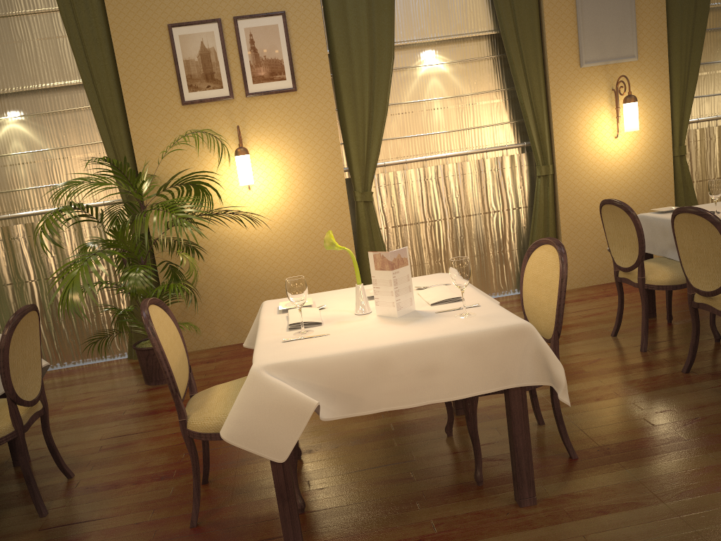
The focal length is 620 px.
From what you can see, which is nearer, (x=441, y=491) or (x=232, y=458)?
(x=441, y=491)

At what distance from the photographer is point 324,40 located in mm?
5033

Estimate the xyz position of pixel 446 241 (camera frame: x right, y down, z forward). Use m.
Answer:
(0.78, -0.26, 5.61)

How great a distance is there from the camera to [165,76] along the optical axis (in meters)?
4.93

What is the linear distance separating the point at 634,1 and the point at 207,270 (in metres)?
4.25

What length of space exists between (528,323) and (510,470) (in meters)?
0.81

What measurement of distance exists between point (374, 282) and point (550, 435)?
3.88ft

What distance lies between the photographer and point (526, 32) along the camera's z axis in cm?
523

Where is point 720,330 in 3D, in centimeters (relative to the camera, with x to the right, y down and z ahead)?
(234, 39, 406)

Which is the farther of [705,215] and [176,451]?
[176,451]

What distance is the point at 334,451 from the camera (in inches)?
123

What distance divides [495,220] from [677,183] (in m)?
1.67

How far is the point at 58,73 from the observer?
496 centimetres

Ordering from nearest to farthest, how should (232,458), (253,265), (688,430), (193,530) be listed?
1. (193,530)
2. (688,430)
3. (232,458)
4. (253,265)

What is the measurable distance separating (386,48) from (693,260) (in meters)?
2.98

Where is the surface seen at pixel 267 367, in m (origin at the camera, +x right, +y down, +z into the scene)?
(-0.32, 0.34, 2.18)

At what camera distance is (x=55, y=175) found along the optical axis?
5173 mm

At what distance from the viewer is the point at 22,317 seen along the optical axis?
2827 mm

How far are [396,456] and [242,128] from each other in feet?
10.3

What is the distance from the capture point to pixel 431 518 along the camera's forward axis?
2443mm

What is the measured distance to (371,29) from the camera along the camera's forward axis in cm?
508

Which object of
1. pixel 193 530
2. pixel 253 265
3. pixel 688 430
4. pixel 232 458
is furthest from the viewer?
pixel 253 265

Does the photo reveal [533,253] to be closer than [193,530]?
No
